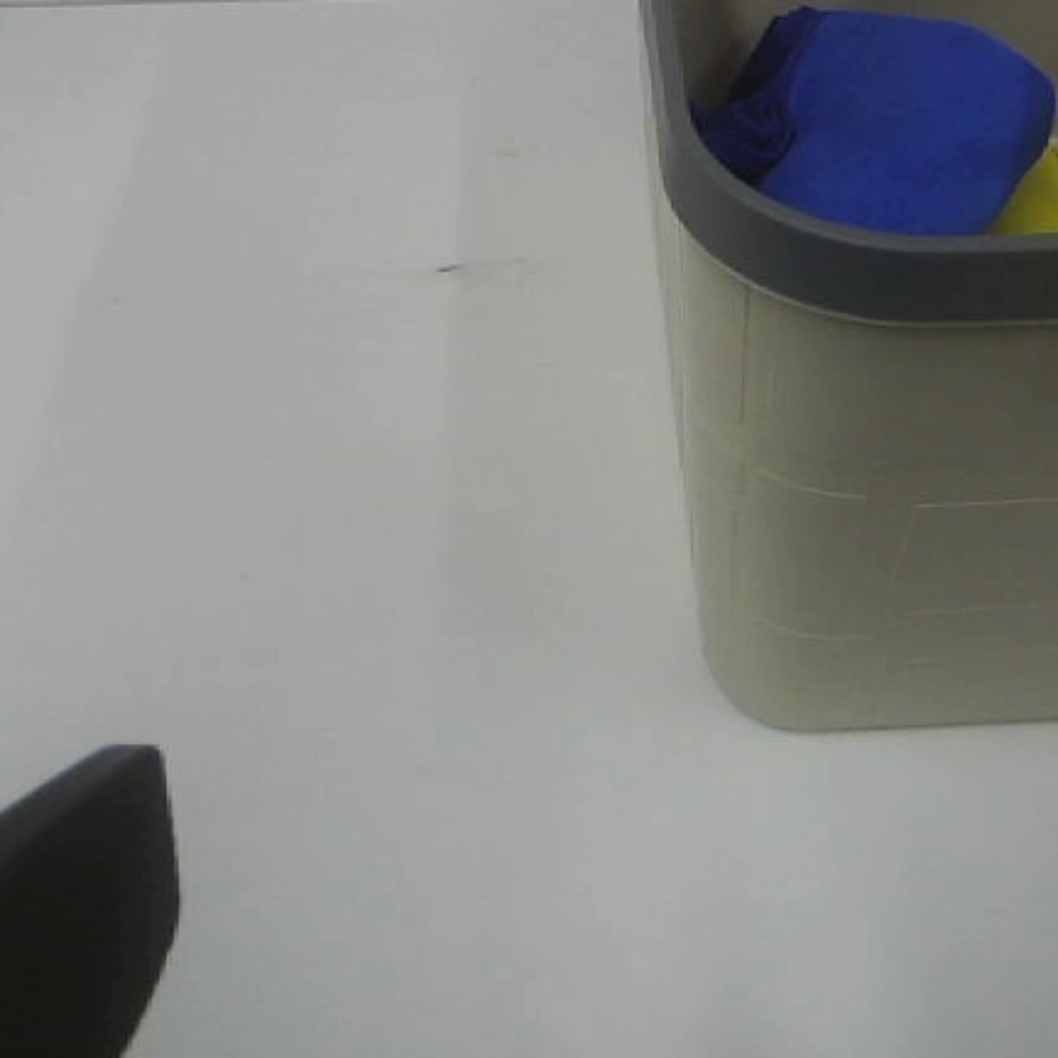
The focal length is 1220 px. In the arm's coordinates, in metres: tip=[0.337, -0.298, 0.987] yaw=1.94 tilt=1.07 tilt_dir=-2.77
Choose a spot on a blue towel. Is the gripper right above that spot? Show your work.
Blue towel: at (892, 123)
Going straight down, the gripper lands: below the picture
Offset right in the picture ≈ 0.098 m
Offset up in the picture ≈ 0.334 m
Picture right, in the arm's axes = (cos(yaw), sin(yaw)) = (cos(1.94), sin(1.94)) = (-0.361, 0.933)
Picture up, in the arm's axes = (-sin(yaw), cos(yaw)) = (-0.933, -0.361)
Move = offset right * picture right + offset up * picture up = 0.098 * (-0.361, 0.933) + 0.334 * (-0.933, -0.361) = (-0.347, -0.029) m
Goal = tip + move = (0.337, -0.298) + (-0.347, -0.029) = (-0.010, -0.327) m
Length of the move = sqrt((-0.347)^2 + (-0.029)^2) = 0.348 m
Lined up (within 0.02 m)? 0.348 >= 0.02, so no
